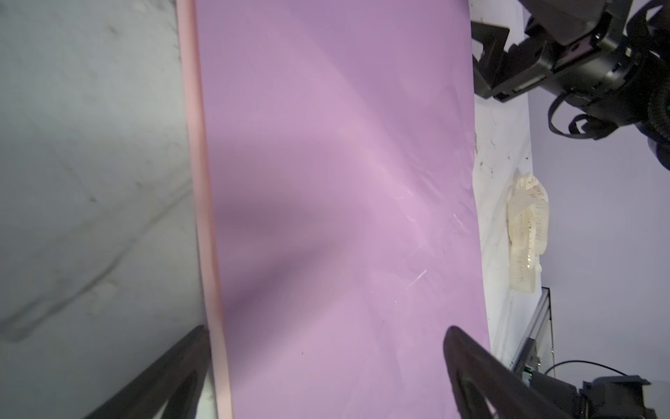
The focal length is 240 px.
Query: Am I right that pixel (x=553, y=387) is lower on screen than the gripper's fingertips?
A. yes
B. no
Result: A.
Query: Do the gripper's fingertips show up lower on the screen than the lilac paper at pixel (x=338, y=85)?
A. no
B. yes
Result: B.
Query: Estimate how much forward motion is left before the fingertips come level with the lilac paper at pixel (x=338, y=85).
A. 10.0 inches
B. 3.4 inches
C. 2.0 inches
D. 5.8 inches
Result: B.
